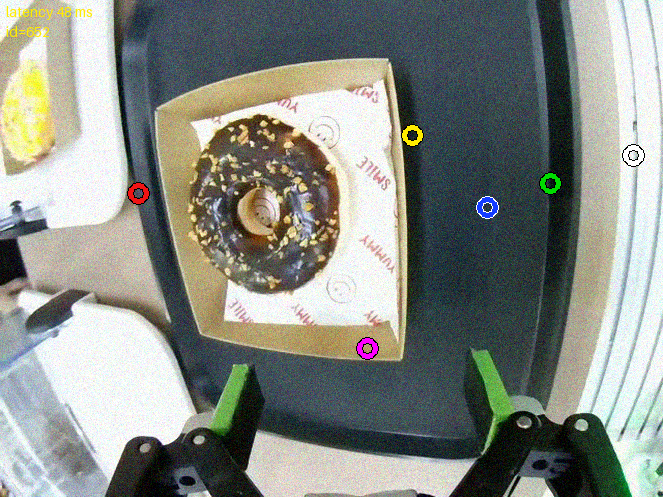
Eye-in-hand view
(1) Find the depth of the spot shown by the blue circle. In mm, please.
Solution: 183
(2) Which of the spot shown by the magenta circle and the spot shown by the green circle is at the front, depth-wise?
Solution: spot shown by the green circle
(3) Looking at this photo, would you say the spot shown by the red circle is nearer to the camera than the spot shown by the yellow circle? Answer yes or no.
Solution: No.
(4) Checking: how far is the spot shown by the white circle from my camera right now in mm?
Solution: 234
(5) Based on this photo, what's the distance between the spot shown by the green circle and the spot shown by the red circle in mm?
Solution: 260
